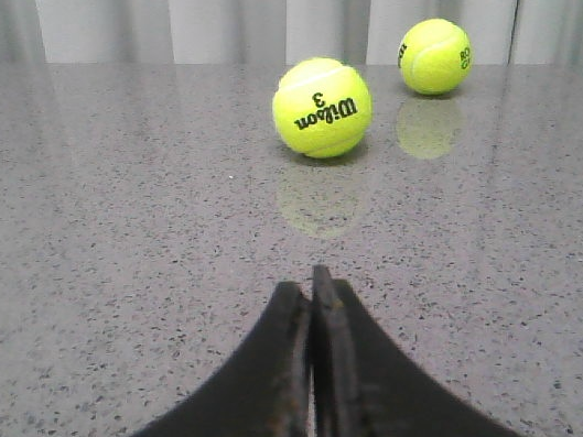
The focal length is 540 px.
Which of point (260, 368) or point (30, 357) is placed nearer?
point (260, 368)

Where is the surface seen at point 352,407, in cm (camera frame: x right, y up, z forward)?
(0.8, -2.6, 7.6)

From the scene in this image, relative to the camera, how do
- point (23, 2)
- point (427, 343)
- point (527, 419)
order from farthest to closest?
point (23, 2)
point (427, 343)
point (527, 419)

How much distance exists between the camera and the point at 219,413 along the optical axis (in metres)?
0.070

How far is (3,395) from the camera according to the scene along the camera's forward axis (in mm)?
207

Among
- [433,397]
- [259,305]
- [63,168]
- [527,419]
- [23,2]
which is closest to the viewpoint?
[433,397]

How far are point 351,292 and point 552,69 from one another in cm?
57.9

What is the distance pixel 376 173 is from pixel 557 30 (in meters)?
0.381

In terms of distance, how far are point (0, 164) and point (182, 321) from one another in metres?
0.254

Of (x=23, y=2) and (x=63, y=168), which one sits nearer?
(x=63, y=168)

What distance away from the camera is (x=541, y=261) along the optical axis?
0.265 meters

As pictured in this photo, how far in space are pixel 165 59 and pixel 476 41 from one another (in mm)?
370

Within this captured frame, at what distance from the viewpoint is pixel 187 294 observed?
256mm

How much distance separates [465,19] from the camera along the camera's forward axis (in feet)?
1.988

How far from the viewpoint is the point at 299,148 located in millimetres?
372

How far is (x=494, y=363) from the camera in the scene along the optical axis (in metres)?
0.207

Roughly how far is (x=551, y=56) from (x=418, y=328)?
20.20 inches

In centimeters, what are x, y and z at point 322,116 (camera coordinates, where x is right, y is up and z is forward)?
(2.0, 6.8, 35.3)

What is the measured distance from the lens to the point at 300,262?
0.275m

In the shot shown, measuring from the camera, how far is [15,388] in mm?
210

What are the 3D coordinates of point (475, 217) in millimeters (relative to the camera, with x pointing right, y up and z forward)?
(105, 1, 306)

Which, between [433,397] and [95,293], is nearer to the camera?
[433,397]

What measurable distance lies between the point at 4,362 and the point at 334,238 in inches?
6.36
